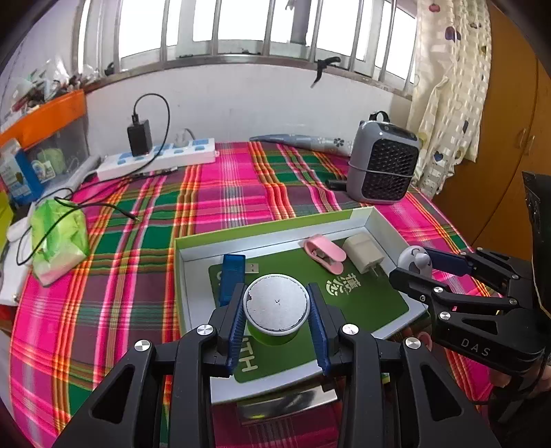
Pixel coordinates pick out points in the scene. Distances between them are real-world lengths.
Point (x=383, y=302) and point (x=357, y=202) are 17.2 centimetres apart.
As far as I can tell, point (x=372, y=255) is 21.2 centimetres from the camera.
In this image, the depth of point (x=433, y=263) is roughly 15.8 centimetres.
Comparing point (x=122, y=112) and point (x=357, y=202), the smaller distance from the camera belongs to point (x=357, y=202).
The depth of point (x=435, y=113) is 43.4 centimetres.
